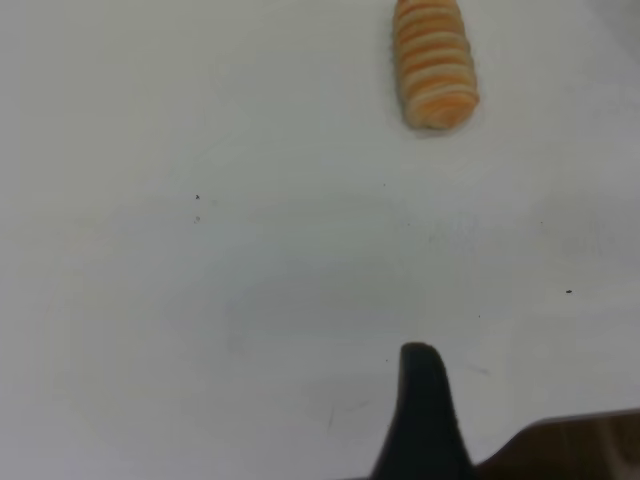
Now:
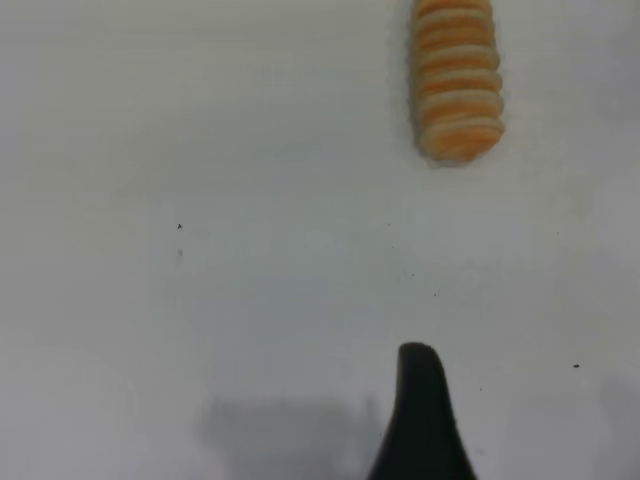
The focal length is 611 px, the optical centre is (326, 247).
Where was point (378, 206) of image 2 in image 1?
[373, 172]
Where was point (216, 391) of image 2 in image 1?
[230, 331]
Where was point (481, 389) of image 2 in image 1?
[479, 318]
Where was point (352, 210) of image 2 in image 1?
[350, 176]
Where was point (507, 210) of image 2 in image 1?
[489, 168]
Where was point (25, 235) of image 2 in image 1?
[60, 210]
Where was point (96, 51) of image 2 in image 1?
[126, 68]
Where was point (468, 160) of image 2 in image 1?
[450, 128]
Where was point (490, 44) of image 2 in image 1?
[460, 33]
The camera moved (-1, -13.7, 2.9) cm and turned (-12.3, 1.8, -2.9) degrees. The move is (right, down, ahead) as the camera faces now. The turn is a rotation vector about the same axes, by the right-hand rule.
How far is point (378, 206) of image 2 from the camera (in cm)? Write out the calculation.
In image 1: (373, 172)
Lens distortion: small
Corrected for the turn = (373, 172) rotated by (12.3, -1.8, 2.9) degrees = (363, 36)
Shift in y = 36 - 206 = -170 px
Pixels from centre = 36 - 247 = -211 px
Depth = (focal length × move down - pixels from centre × move ahead) / shift = (611 × (-13.7) - (-211) × 2.9) / (-170) = (-8370.7 - (-611.9)) / (-170) = -7758.8 / (-170) = 45.6 cm
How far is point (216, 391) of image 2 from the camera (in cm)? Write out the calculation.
In image 1: (230, 331)
Lens distortion: small
Corrected for the turn = (230, 331) rotated by (12.3, -1.8, 2.9) degrees = (210, 194)
Shift in y = 194 - 391 = -197 px
Pixels from centre = 194 - 247 = -53 px
Depth = (focal length × move down - pixels from centre × move ahead) / shift = (611 × (-13.7) - (-53) × 2.9) / (-197) = (-8370.7 - (-153.7)) / (-197) = -8217 / (-197) = 41.7 cm
